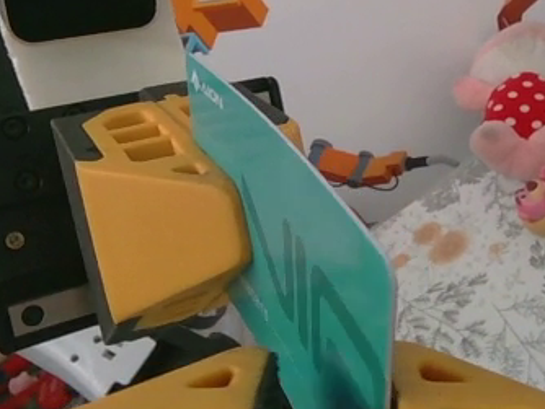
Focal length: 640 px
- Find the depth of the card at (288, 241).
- 4.0 in
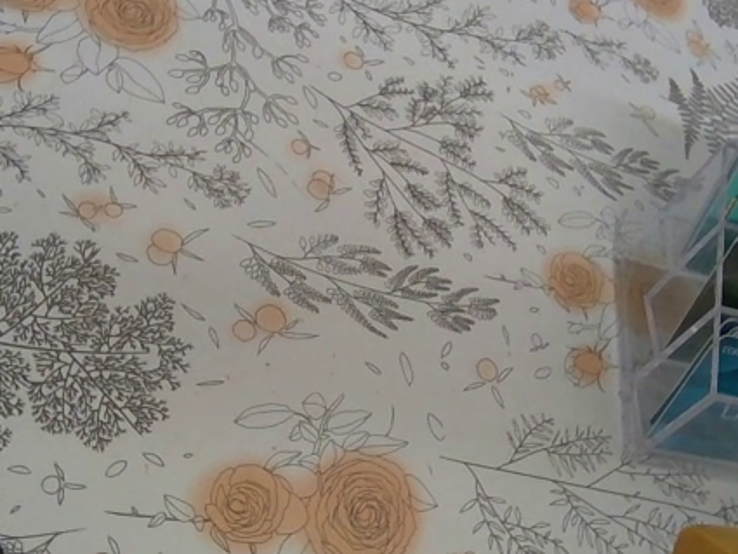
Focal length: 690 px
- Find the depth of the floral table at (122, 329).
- 9.2 in
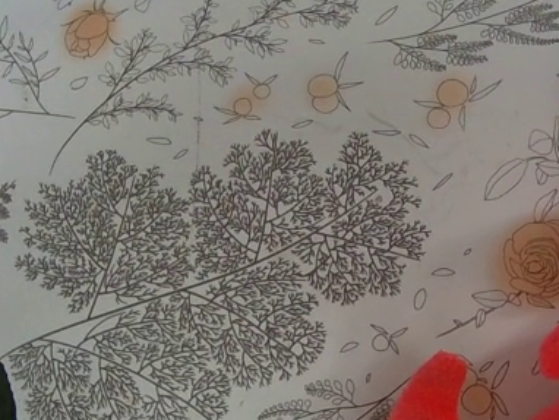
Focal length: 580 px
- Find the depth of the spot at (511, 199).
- 8.0 in
